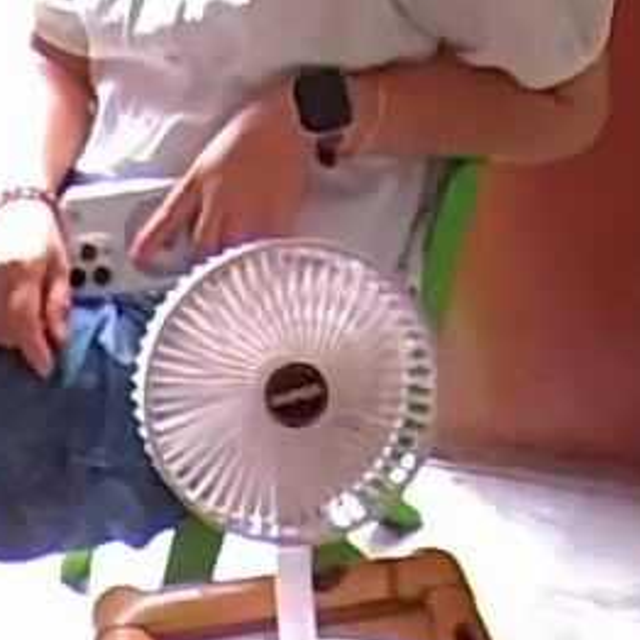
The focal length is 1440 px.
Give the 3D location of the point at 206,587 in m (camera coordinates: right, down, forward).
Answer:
(-0.080, 0.188, 1.001)

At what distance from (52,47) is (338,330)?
1.629 feet

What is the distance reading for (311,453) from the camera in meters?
0.79

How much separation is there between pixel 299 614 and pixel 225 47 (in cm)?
40.6

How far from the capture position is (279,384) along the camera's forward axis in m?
0.78

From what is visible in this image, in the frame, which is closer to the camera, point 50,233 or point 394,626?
point 394,626

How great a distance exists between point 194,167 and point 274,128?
6.5cm

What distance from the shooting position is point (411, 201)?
1.14m

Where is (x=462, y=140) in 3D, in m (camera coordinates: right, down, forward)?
(0.108, -0.136, 1.107)

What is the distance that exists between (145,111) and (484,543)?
0.67 meters

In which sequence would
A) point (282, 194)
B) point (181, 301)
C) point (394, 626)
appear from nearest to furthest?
point (181, 301), point (394, 626), point (282, 194)

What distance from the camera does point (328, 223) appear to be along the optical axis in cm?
111.9

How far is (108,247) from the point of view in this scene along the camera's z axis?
1.09 m

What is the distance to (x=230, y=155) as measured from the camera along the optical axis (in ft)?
3.40

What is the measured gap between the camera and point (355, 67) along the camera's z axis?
3.425 ft

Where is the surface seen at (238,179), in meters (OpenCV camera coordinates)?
(-0.060, -0.102, 1.055)

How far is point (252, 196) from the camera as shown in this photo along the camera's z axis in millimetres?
1077

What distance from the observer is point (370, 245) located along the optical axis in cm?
116.1

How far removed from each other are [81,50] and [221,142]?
221 mm

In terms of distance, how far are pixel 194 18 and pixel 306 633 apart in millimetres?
459

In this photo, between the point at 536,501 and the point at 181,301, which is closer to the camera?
the point at 181,301

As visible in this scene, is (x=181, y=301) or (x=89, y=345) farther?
(x=89, y=345)

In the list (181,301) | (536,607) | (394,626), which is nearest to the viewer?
(181,301)
